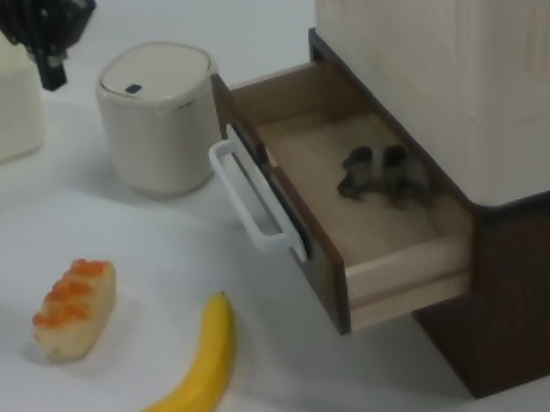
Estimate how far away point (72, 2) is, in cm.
86.9
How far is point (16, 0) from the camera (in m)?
0.897
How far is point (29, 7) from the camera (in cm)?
88.5
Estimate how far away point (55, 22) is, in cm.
90.8
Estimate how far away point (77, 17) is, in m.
0.866
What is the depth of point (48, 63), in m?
0.925
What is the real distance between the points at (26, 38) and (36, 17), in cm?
3.7
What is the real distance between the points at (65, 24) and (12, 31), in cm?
7.3
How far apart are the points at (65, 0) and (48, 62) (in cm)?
7.3
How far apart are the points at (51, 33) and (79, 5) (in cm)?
6.9
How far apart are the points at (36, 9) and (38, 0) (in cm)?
0.7
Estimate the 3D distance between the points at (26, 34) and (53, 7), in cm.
4.8
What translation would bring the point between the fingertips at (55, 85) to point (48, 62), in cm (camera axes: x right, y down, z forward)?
-0.3, -2.0, -2.3
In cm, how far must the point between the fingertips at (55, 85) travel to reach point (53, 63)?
3.2
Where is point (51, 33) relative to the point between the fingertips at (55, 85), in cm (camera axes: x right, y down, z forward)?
0.0, -4.6, -2.3
